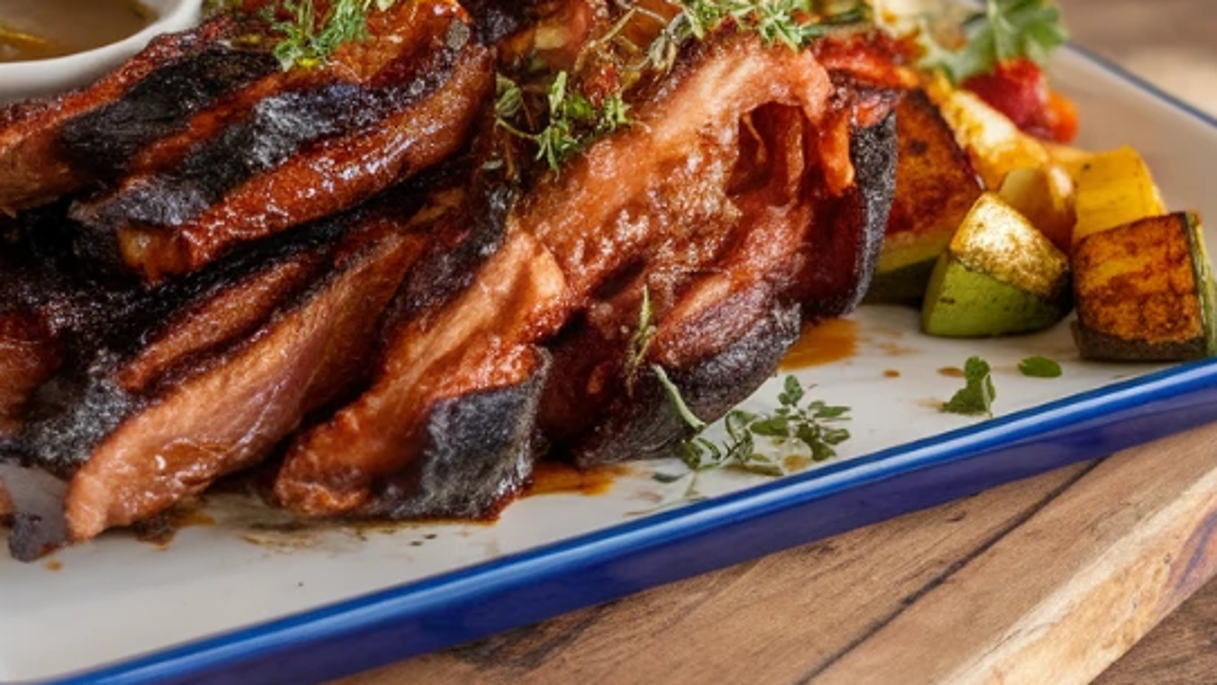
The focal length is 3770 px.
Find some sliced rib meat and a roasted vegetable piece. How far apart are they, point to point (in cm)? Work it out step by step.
Sliced rib meat: pixel (605, 232), depth ≈ 64.7 cm
Roasted vegetable piece: pixel (921, 201), depth ≈ 70.8 cm
Gap in the image plane ≈ 6.3 cm
Depth gap = 70.8 − 64.7 = 6.1 cm
Straight-line distance = √(gap in the image plane² + depth gap²) = √(6.3² + 6.1²) = 8.8 cm
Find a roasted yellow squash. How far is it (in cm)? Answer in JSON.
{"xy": [1146, 290], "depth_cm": 68.0}
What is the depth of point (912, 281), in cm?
70.3
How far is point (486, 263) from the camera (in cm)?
63.1
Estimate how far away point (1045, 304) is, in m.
0.694
